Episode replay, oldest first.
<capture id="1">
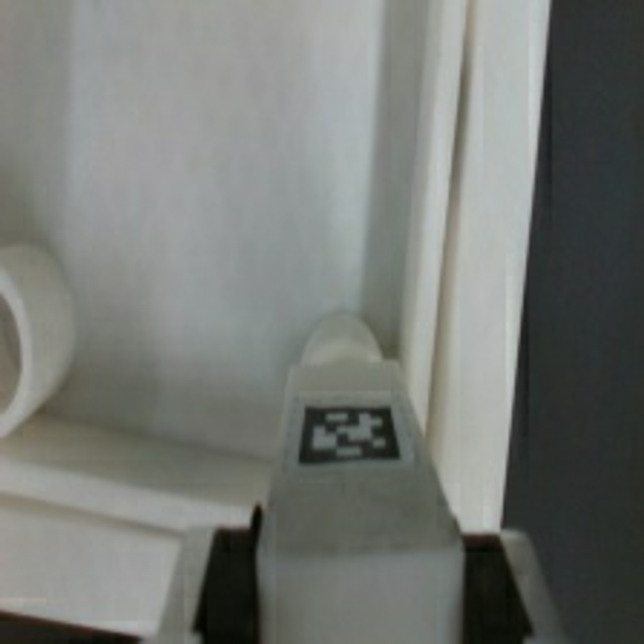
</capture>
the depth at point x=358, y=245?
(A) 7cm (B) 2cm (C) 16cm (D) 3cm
C

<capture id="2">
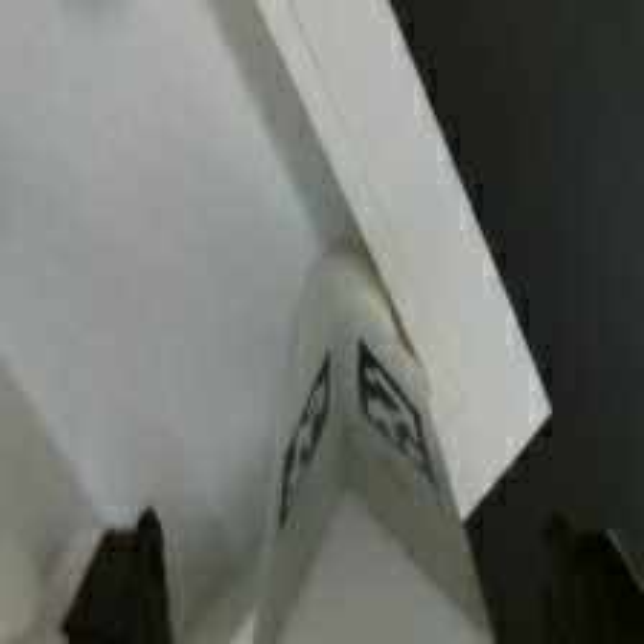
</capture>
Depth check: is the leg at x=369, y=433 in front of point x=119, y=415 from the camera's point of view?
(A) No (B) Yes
B

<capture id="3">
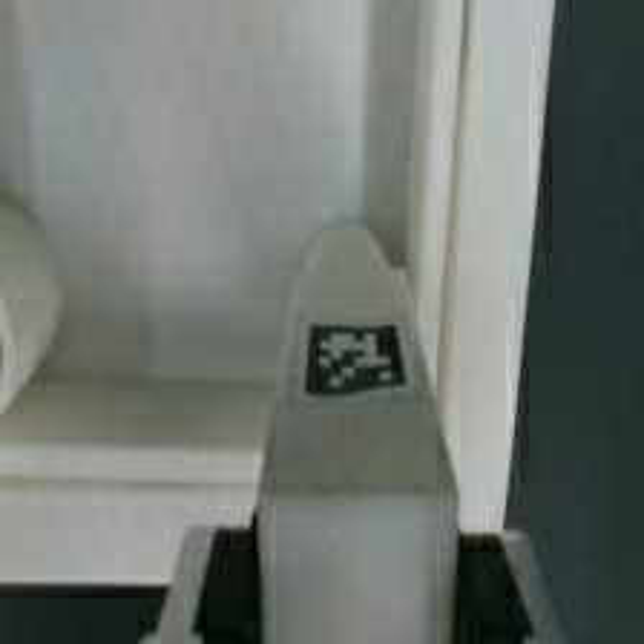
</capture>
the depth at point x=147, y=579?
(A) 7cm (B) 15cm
B

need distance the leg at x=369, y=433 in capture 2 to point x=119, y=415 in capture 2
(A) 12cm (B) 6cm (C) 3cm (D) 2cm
A

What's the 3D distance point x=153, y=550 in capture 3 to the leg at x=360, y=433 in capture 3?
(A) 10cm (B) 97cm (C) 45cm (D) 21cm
A

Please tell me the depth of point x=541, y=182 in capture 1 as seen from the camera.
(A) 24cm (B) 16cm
B

